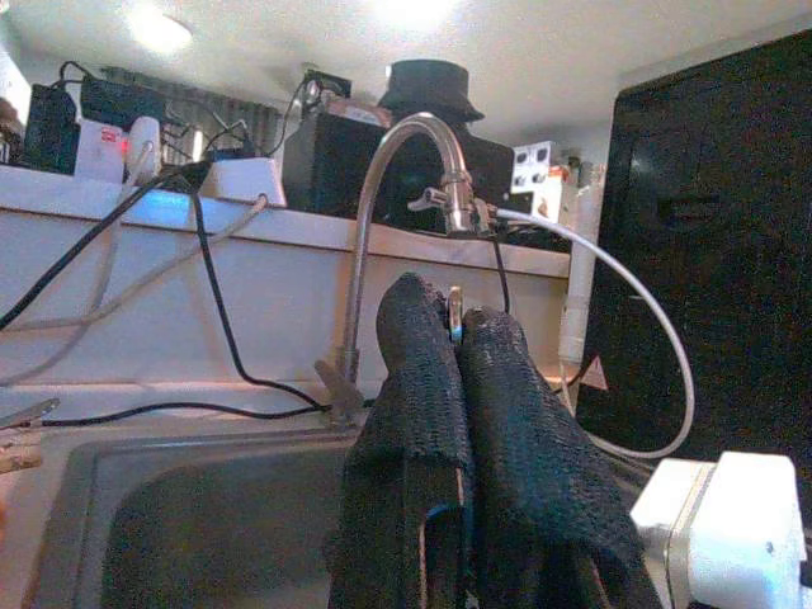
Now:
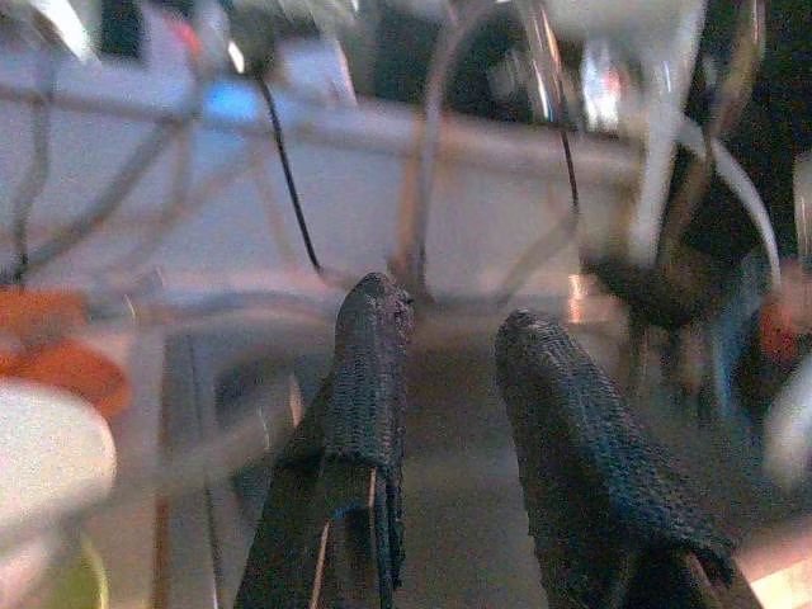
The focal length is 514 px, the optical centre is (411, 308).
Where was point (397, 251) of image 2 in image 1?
[328, 353]
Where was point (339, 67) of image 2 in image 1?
[269, 172]
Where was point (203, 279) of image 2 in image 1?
[121, 385]
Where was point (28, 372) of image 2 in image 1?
out of view
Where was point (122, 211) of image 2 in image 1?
[35, 316]
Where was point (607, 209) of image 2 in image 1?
[539, 306]
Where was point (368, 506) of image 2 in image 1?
on the gripper
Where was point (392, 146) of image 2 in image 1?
[324, 250]
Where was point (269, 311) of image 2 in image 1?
[192, 417]
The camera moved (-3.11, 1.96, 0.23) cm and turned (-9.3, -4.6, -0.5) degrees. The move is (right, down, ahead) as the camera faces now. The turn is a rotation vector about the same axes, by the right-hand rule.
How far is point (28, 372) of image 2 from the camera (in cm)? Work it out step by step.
Match in image 1: out of view, so can't triangulate
Estimated depth ≈ 28.9 cm
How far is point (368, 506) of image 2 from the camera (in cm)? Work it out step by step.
Match in image 1: it moves with the camera, so can't triangulate
Estimated depth ≈ 5.8 cm
